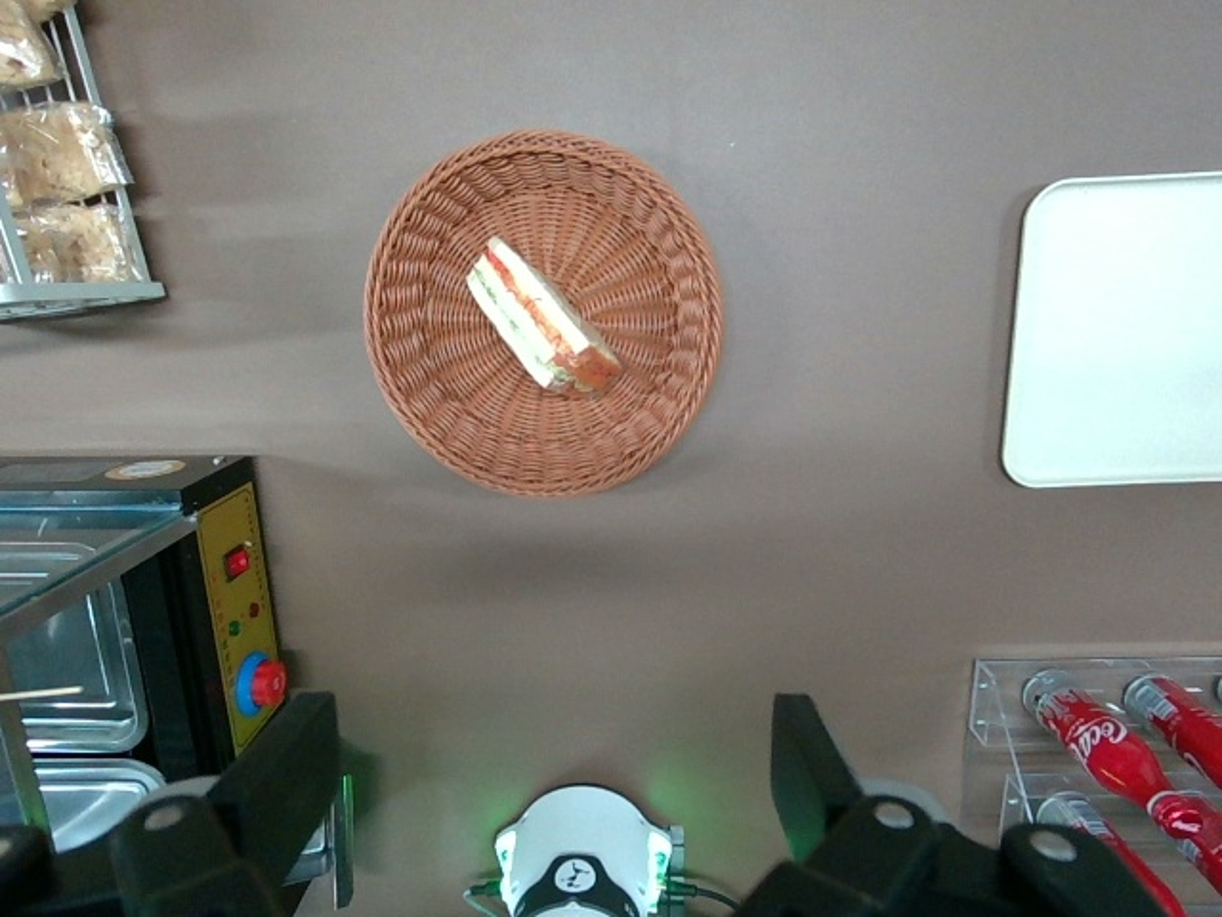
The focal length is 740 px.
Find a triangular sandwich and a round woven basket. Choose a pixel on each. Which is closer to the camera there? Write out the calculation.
Triangular sandwich: at (543, 314), depth ≈ 55.0 cm
Round woven basket: at (428, 365), depth ≈ 64.8 cm
Compare the depths: 55.0 < 64.8
Closer to the camera: triangular sandwich
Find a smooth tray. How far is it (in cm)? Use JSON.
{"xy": [1129, 333], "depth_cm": 63.9}
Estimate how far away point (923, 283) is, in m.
0.636
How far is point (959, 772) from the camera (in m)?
0.762
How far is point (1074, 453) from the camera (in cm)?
66.9
